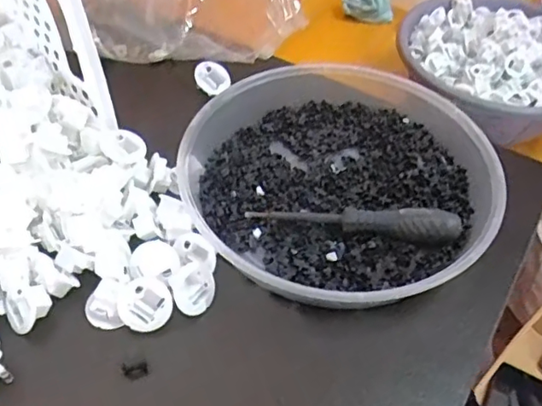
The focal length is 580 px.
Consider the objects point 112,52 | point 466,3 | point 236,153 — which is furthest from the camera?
point 466,3

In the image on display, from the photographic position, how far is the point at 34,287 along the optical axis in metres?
0.363

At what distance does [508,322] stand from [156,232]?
93.4 cm

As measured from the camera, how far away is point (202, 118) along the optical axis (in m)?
0.444

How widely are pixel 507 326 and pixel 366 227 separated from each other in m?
0.863

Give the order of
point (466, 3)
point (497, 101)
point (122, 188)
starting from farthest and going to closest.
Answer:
point (466, 3)
point (497, 101)
point (122, 188)

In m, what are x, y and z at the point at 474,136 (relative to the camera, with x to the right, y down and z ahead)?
(0.157, -0.052, 0.444)

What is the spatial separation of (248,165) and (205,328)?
0.458 feet

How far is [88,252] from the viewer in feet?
1.260

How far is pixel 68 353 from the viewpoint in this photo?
37.4cm

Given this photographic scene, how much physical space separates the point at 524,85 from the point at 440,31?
14.9cm

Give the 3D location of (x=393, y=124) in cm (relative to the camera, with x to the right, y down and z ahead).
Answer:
(10.3, -6.6, 48.8)

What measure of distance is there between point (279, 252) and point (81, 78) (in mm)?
193

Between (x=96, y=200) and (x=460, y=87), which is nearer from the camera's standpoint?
(x=96, y=200)

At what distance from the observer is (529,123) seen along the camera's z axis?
2.576 ft

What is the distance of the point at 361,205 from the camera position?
1.409 ft

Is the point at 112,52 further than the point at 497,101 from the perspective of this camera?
No

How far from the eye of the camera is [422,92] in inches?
18.61

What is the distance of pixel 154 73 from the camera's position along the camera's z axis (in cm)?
56.7

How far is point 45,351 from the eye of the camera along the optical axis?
37.2cm

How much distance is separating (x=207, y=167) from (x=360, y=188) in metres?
0.119

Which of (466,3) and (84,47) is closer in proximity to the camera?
(84,47)

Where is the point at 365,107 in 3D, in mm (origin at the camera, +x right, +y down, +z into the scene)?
(82, -83, 500)
